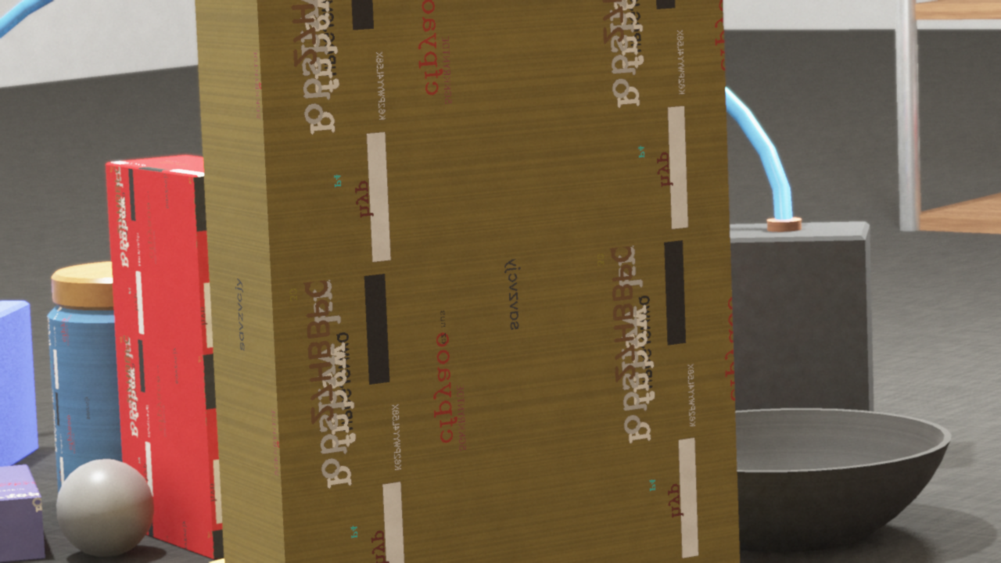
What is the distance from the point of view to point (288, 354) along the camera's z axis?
1.06 metres

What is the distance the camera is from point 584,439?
1.12m

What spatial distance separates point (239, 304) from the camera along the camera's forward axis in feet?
3.54

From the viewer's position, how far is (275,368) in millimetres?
1060

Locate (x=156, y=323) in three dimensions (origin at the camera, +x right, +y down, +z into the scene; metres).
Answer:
(-0.152, 0.019, 1.358)

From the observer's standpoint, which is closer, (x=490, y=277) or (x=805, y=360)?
(x=490, y=277)

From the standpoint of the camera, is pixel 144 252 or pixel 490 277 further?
pixel 144 252

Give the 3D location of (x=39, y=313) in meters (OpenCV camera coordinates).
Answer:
(-0.319, 0.022, 2.121)

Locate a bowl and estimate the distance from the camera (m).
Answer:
[831,493], 1.270 m

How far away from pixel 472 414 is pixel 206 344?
0.827 ft

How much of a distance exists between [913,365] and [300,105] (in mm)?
781

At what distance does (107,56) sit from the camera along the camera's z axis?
4661mm

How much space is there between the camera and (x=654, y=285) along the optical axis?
44.64 inches

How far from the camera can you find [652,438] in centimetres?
114.0

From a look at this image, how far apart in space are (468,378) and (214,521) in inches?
10.62

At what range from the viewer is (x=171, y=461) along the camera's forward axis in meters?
1.36

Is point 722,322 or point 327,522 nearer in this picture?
point 327,522

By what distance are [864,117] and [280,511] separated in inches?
94.31
